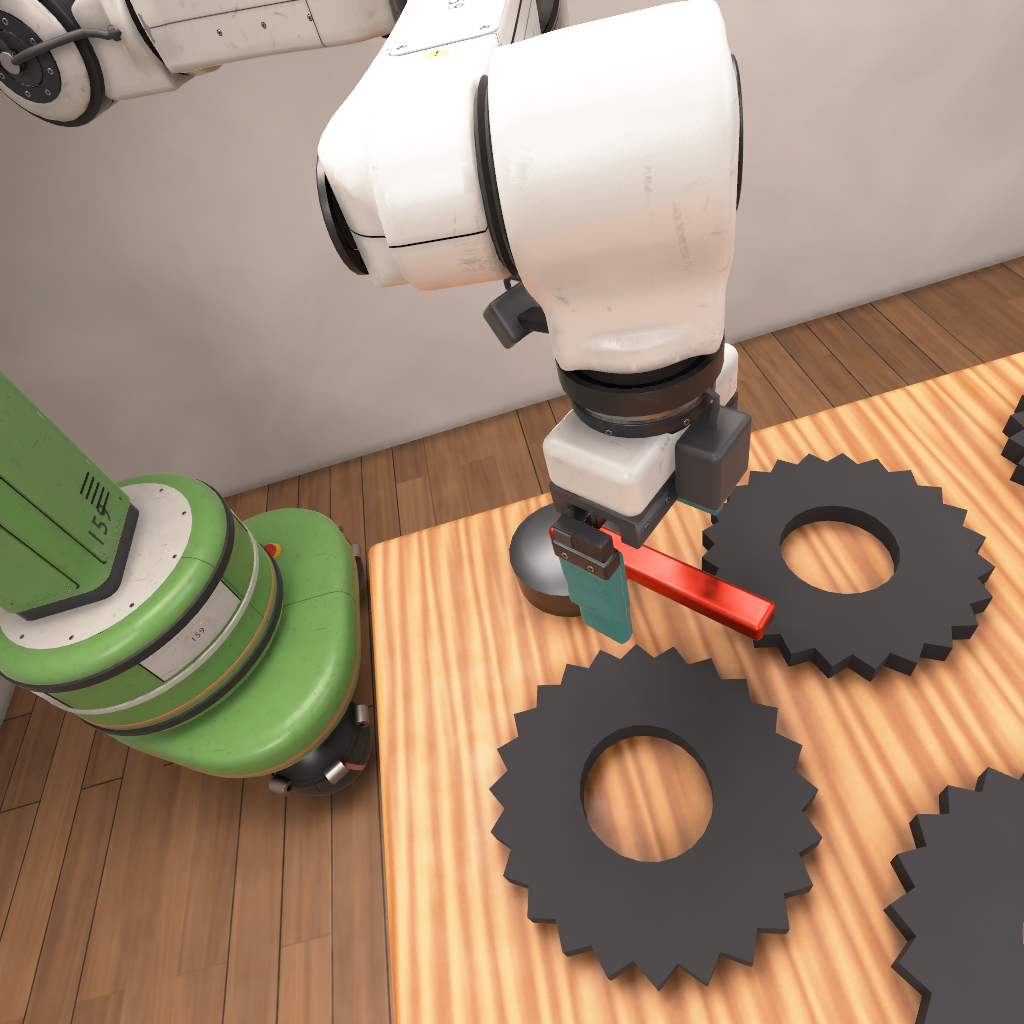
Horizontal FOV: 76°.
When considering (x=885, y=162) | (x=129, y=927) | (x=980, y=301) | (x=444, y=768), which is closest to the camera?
(x=444, y=768)

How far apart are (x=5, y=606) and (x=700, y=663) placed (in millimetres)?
968

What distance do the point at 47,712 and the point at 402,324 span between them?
120.0 centimetres

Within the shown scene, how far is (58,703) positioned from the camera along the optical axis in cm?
96.6

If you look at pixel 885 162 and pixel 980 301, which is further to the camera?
pixel 980 301

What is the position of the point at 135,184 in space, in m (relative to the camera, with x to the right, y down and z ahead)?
(-0.707, -0.615, 1.225)

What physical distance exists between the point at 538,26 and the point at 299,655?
0.98 meters

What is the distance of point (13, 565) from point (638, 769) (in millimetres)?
867

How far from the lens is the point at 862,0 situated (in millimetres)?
1232

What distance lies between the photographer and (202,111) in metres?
1.16

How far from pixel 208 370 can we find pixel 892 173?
5.405 feet

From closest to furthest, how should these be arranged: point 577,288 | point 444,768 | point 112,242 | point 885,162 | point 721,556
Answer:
point 577,288 < point 444,768 < point 721,556 < point 112,242 < point 885,162

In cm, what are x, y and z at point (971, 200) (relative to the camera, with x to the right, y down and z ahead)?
(111.8, -75.8, 158.8)

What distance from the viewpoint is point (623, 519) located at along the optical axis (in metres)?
0.29

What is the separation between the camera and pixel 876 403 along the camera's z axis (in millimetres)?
555

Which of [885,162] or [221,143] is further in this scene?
[885,162]

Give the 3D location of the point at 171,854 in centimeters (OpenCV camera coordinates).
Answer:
(-63.0, 63.3, 120.6)

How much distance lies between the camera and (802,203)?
1509 mm

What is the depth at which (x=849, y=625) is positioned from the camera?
0.42 metres

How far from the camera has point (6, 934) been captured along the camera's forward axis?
1179mm

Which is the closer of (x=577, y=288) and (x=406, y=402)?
(x=577, y=288)

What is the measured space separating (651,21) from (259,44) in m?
0.44

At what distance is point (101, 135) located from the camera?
116.0 centimetres
